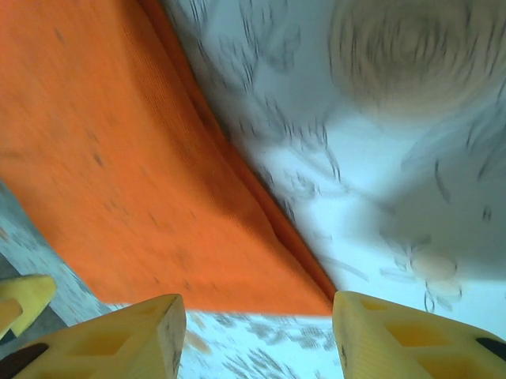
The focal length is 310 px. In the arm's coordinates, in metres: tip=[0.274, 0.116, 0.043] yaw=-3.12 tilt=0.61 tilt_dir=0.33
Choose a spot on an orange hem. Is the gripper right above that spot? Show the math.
Orange hem: pixel (238, 293)
Going straight down, the gripper lands at: (307, 239)
Offset right in the picture: about -0.029 m
Offset up in the picture: about -0.044 m
Picture right, in the arm's axes = (cos(yaw), sin(yaw)) = (cos(-3.12), sin(-3.12)) = (-1.000, -0.022)
Picture up, in the arm's axes = (-sin(yaw), cos(yaw)) = (0.022, -1.000)
Move = offset right * picture right + offset up * picture up = -0.029 * (-1.000, -0.022) + (-0.044) * (0.022, -1.000) = (0.028, 0.045) m
Goal = tip + move = (0.274, 0.116) + (0.028, 0.045) = (0.302, 0.161) m
Distance to move = sqrt(0.028^2 + 0.045^2) = 0.053 m
Lined up (within 0.02 m)? 0.053 >= 0.02, so no
